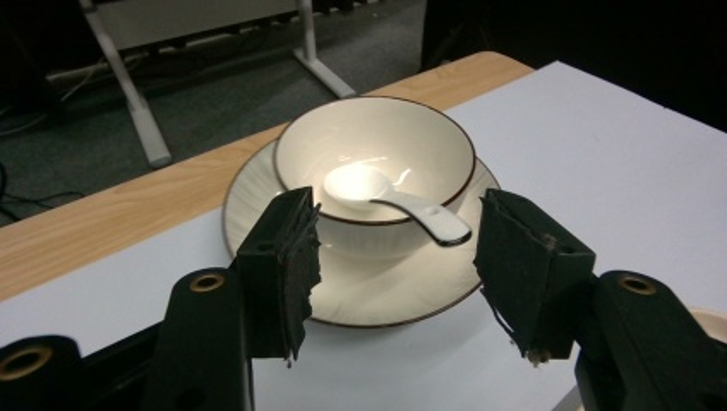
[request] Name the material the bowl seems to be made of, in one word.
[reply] Ceramic
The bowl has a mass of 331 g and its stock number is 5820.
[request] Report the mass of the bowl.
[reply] The bowl has a mass of 331 g.
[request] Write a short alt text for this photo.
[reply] A robot gripper reaches towards a cream bowl holding a spoon, set on a plate on a table.
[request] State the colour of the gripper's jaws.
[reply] The gripper's jaws are black.
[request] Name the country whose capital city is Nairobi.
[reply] Kenya
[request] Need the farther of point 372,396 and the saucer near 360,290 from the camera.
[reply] The saucer near 360,290
